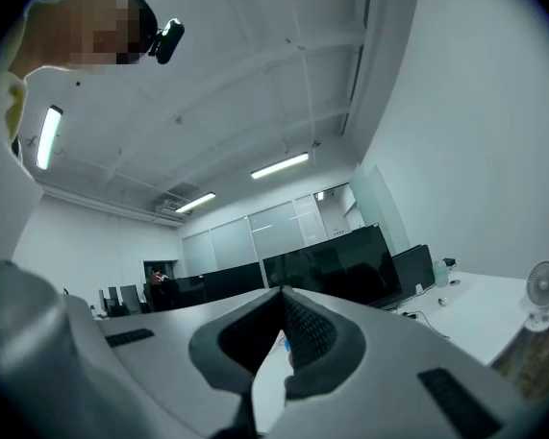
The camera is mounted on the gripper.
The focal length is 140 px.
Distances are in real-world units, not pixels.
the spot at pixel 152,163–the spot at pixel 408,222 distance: 4.77 m.
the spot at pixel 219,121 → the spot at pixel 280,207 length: 2.18 m.
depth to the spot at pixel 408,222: 1.65 m.
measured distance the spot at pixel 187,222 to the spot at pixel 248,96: 3.74 m.
